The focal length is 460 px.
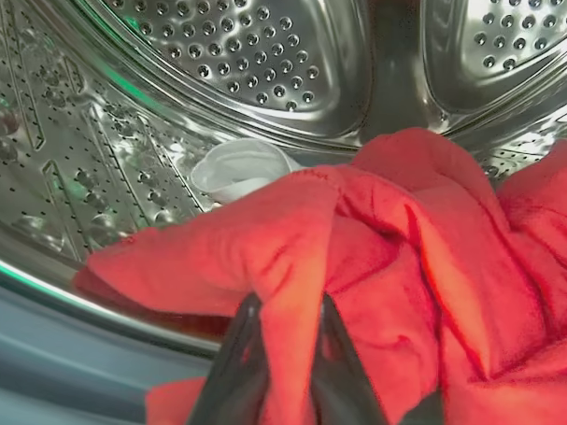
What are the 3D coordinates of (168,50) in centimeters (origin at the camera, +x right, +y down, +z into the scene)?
(-8.9, -12.5, 35.7)

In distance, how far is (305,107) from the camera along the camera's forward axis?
37.4 cm

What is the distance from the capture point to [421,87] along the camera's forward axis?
1.123 feet

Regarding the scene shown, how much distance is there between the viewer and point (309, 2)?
1.062 ft

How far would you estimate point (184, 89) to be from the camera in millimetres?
374

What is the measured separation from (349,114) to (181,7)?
0.495ft

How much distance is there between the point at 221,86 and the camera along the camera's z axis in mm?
372

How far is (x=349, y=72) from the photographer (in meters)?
0.351

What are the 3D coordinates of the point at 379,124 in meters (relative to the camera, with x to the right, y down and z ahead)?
(0.077, -0.070, 0.365)

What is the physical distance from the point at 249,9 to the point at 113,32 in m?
0.104

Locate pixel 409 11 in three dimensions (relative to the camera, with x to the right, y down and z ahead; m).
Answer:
(0.087, -0.138, 0.311)

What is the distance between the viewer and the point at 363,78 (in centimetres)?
35.1

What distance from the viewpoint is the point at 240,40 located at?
1.139 feet

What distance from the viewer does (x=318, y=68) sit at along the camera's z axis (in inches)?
13.88
